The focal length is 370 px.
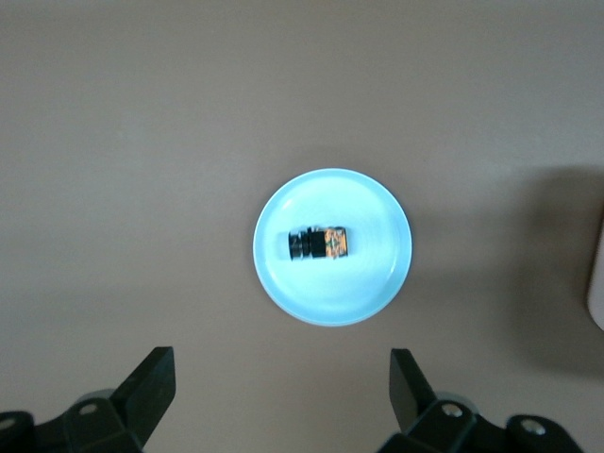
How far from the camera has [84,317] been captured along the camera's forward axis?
1.514 feet

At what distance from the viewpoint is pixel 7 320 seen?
0.464m

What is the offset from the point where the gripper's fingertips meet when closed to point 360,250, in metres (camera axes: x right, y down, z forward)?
(0.077, -0.038, 0.276)

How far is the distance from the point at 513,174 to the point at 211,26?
0.398 m

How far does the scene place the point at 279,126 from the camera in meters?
0.436

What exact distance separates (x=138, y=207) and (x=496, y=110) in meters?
0.446

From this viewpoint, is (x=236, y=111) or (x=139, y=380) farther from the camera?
(x=236, y=111)

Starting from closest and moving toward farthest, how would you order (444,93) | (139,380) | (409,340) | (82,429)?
(82,429) → (139,380) → (444,93) → (409,340)

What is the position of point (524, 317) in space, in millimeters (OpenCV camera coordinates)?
(271, 108, 449)

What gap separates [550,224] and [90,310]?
0.581 meters

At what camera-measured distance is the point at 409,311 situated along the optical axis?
0.453m

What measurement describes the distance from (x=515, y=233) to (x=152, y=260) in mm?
447

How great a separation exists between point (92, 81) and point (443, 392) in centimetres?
57.7

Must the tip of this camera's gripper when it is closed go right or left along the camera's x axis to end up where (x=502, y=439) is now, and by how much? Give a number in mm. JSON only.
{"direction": "right", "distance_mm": 64}

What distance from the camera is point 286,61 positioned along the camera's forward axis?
429 mm

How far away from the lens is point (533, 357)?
453mm

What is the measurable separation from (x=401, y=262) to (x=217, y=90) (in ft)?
0.983

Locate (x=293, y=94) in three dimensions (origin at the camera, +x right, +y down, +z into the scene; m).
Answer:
(-0.013, -0.161, 0.432)

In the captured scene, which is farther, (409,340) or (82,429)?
(409,340)

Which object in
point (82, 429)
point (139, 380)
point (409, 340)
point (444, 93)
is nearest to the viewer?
point (82, 429)

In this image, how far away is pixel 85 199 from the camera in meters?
0.448

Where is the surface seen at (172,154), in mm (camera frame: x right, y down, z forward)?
(-161, -92, 441)

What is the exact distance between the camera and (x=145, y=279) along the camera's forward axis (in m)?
0.456

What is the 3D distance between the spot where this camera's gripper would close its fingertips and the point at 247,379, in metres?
0.332

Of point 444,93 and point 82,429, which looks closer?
point 82,429

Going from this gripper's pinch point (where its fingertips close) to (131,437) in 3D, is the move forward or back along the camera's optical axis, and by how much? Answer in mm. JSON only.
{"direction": "back", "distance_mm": 79}

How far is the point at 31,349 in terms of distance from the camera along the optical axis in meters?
0.467
